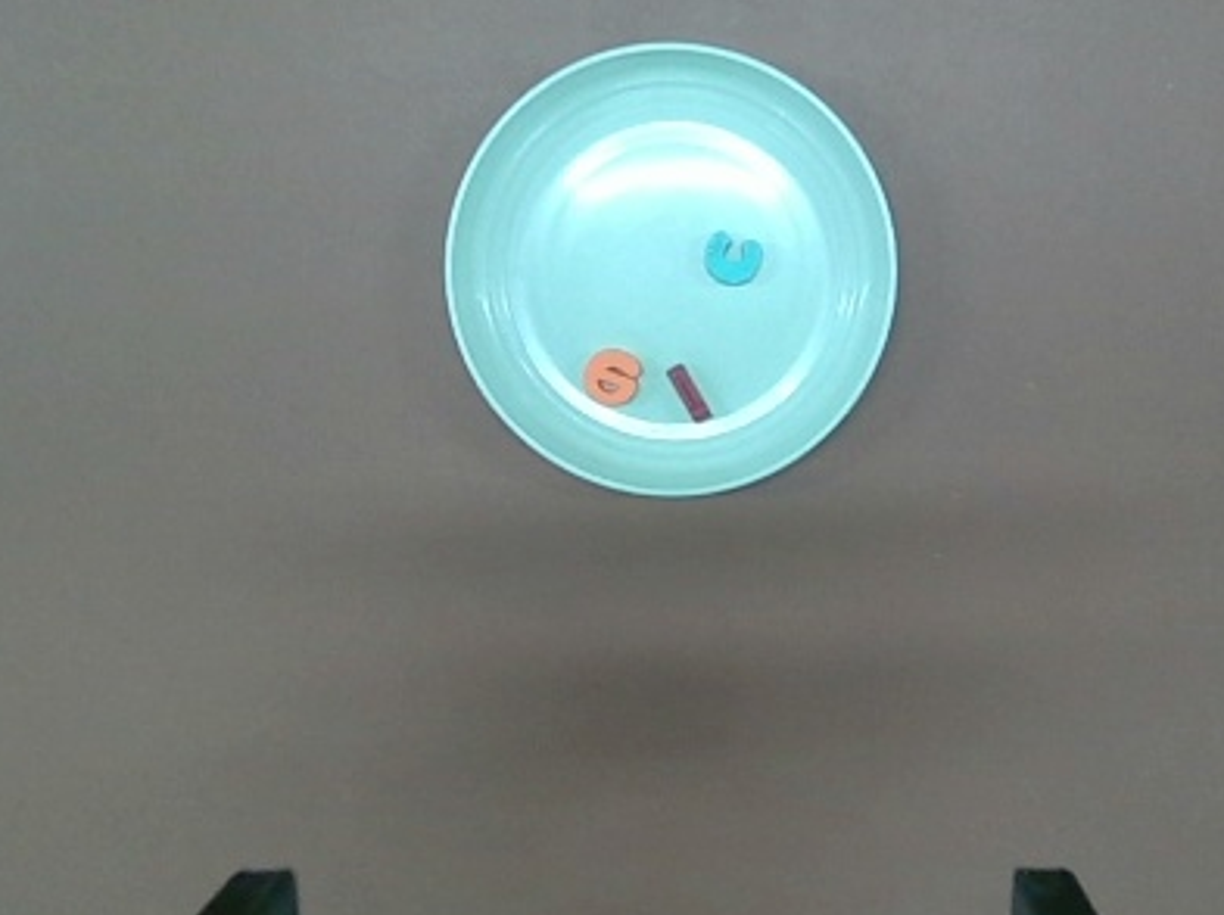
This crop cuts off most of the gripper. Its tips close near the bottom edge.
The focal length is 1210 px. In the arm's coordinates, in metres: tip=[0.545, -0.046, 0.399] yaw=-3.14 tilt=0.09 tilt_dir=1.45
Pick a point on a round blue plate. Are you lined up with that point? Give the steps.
Round blue plate: at (624, 185)
Going straight down, the gripper lands at: (722, 421)
Offset right in the picture ≈ -0.041 m
Offset up in the picture ≈ 0.107 m
Picture right, in the arm's axes = (cos(yaw), sin(yaw)) = (cos(-3.14), sin(-3.14)) = (-1.000, -0.002)
Picture up, in the arm's axes = (-sin(yaw), cos(yaw)) = (0.002, -1.000)
Move = offset right × picture right + offset up × picture up = -0.041 × (-1.000, -0.002) + 0.107 × (0.002, -1.000) = (0.041, -0.107) m
New position = tip + move = (0.545, -0.046) + (0.041, -0.107) = (0.586, -0.153) m
Distance to move = √(0.041² + (-0.107)²) = 0.115 m
Lined up (within 0.02 m)? 0.115 ≥ 0.02, so no
